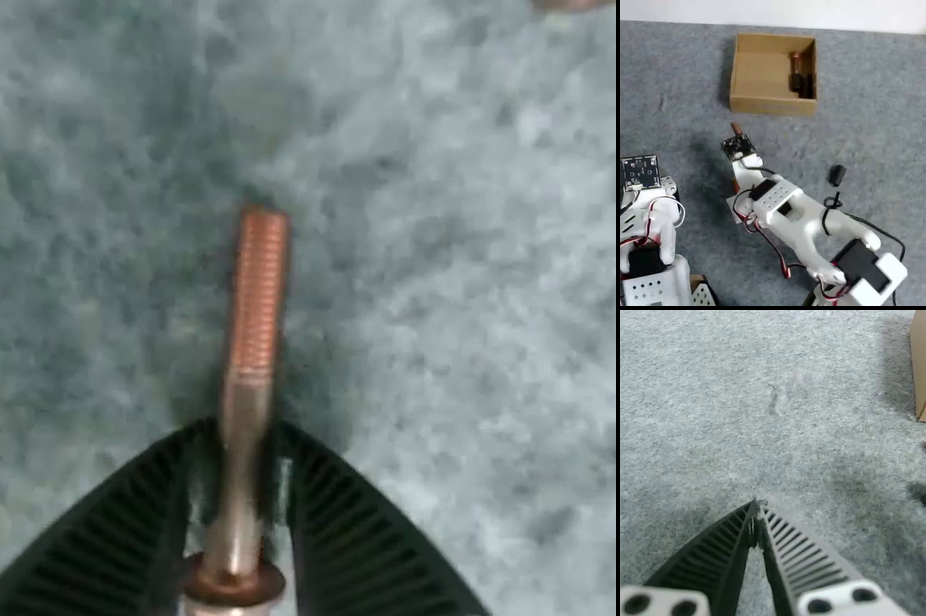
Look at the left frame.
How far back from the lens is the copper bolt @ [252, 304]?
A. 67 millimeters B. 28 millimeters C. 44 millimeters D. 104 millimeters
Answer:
D.
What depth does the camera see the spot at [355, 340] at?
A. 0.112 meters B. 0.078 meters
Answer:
A.
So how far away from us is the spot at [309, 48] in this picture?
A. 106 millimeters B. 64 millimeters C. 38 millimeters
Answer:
A.
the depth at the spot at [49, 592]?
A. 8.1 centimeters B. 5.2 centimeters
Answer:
A.
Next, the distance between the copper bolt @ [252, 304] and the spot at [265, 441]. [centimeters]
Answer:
2.3 centimeters
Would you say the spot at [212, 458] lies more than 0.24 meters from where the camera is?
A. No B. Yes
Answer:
A.
